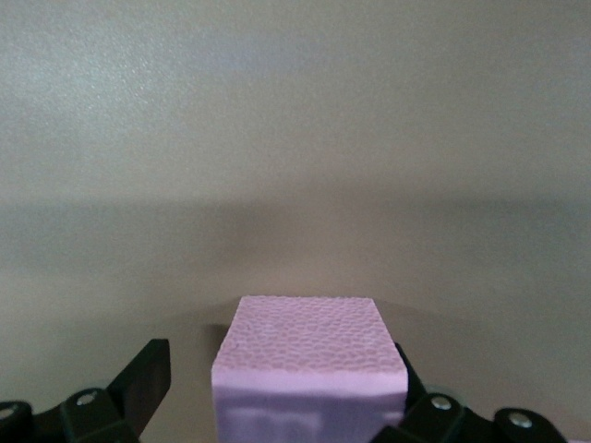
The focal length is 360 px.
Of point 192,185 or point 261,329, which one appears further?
point 192,185

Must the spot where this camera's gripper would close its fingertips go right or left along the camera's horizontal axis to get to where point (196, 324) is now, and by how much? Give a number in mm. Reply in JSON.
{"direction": "left", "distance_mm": 37}

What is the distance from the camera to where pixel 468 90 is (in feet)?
0.467

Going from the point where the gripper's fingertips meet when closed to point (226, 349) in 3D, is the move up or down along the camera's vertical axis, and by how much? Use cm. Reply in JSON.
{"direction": "up", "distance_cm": 2.2}

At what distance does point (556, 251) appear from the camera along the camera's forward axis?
15.5cm

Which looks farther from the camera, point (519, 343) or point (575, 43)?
point (519, 343)

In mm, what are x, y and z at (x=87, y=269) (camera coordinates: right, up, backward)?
(-95, -20, -160)

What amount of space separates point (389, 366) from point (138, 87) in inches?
5.52

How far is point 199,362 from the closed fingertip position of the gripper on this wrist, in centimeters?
3.7

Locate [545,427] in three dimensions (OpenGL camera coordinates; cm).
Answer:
(6.5, -5.3, -9.3)

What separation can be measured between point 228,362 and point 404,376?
0.053m

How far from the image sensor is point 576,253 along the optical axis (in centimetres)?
15.5

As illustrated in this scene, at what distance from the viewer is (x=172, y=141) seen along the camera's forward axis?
0.486 ft

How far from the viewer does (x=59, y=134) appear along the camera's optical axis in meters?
0.148

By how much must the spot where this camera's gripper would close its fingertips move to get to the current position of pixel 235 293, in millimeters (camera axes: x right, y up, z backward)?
(-18, 32, 3)

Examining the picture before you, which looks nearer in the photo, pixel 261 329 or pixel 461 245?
pixel 261 329

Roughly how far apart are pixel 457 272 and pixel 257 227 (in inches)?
3.56

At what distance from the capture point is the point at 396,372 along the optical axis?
0.107 meters

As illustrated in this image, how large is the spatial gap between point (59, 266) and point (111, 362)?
51mm

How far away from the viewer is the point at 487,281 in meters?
0.158

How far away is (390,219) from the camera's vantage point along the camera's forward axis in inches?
6.03

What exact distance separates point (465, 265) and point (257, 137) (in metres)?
0.106

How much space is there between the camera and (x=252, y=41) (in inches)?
5.51

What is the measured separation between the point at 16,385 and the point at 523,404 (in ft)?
0.804

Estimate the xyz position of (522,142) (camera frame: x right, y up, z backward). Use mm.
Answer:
(92, 34, -146)
